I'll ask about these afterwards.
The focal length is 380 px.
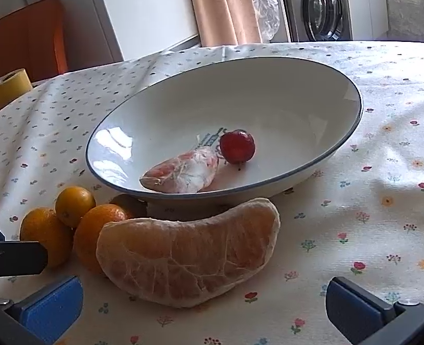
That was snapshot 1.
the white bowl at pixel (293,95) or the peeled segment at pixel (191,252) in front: peeled segment
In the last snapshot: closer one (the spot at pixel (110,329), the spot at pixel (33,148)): spot at pixel (110,329)
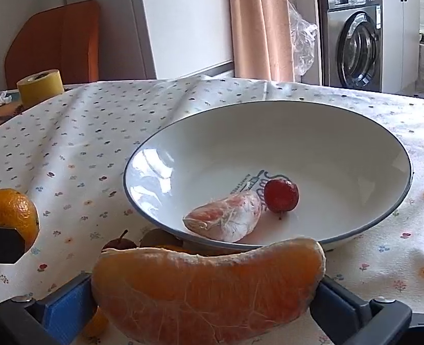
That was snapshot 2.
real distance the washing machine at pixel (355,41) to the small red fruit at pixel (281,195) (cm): 174.2
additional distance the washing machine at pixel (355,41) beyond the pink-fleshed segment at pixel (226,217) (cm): 151.7
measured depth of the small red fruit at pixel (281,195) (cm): 25.1
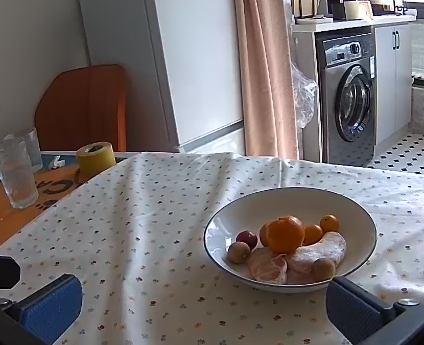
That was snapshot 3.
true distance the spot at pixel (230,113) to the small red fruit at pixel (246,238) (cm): 103.0
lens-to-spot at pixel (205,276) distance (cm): 43.9
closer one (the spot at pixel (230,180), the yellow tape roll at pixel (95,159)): spot at pixel (230,180)
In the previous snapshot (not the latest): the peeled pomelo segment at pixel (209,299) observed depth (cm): 11.7
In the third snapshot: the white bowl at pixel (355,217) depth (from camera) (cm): 45.2
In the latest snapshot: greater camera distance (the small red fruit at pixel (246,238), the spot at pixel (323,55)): spot at pixel (323,55)
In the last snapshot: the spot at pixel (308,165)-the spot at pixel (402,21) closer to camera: spot at pixel (308,165)
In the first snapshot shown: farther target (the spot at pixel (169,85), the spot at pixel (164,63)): spot at pixel (164,63)
